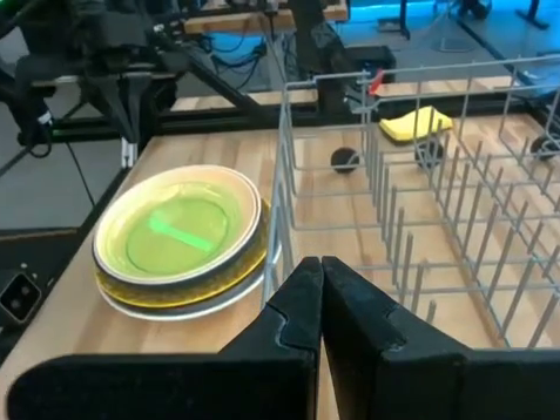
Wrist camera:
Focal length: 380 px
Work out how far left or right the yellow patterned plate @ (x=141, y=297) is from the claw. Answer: 16.6 cm to the left
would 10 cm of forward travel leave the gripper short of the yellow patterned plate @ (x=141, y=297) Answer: yes
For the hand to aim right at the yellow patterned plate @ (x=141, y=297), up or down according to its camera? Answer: down
